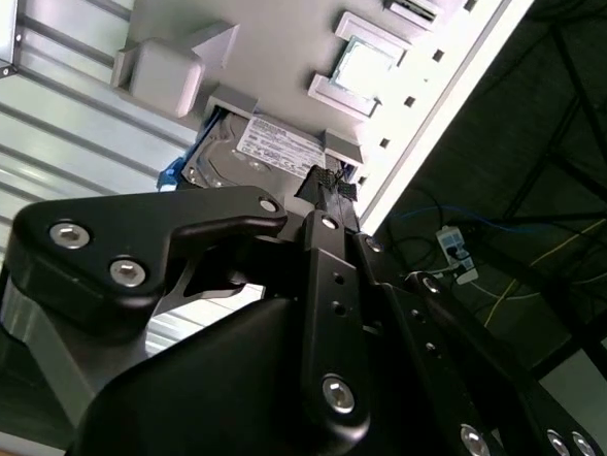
Question: Which has the larger depth value, the point at x=176, y=289 or the disk at x=256, y=151? Format: JSON
Answer: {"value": "disk at x=256, y=151"}

Question: Which has the larger depth value, the fixture at x=270, y=40 or the power strip at x=456, y=251? Format: JSON
Answer: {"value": "power strip"}

Question: Which has the larger depth value, the point at x=85, y=300 or the point at x=409, y=283? Format: JSON
Answer: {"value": "point at x=409, y=283"}

Question: Which has the larger depth value, the point at x=190, y=219 or the point at x=377, y=183? Format: JSON
Answer: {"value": "point at x=377, y=183"}

